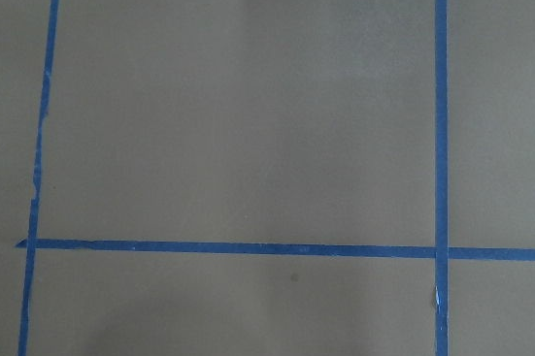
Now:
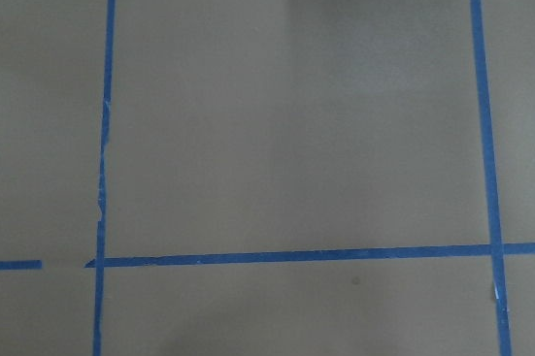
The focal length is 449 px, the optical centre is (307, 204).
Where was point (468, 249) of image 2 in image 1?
[412, 251]
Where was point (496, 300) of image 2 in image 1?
[437, 305]
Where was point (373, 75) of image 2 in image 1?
[328, 60]
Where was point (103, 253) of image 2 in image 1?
[35, 233]
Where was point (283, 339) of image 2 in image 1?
[215, 334]
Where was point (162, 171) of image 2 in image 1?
[101, 149]
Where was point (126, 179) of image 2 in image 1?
[63, 156]
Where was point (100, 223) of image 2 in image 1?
[34, 201]
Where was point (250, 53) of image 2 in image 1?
[201, 29]
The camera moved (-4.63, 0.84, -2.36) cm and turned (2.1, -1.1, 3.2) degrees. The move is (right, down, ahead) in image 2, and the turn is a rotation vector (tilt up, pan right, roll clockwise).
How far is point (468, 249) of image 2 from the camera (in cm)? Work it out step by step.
In image 1: (412, 251)
Lens distortion: small
With the camera's turn undone = (412, 251) rotated by (-2.1, 1.1, -3.2) degrees = (425, 262)
Parallax in x = 425 − 468 = -43 px
Pixels from centre = 425 − 307 = 118 px
Depth = (focal length × move right − pixels from centre × move ahead) ÷ parallax = (449 × (-4.63) − 118 × (-2.36)) ÷ (-43) = (-2078.87 − (-278.48)) ÷ (-43) = -1800.39 ÷ (-43) = 41.9 cm
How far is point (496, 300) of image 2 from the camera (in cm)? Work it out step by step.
In image 1: (437, 305)
Lens distortion: small
With the camera's turn undone = (437, 305) rotated by (-2.1, 1.1, -3.2) degrees = (454, 315)
Parallax in x = 454 − 496 = -42 px
Pixels from centre = 454 − 307 = 147 px
Depth = (focal length × move right − pixels from centre × move ahead) ÷ parallax = (449 × (-4.63) − 147 × (-2.36)) ÷ (-42) = (-2078.87 − (-346.92)) ÷ (-42) = -1731.95 ÷ (-42) = 41.2 cm
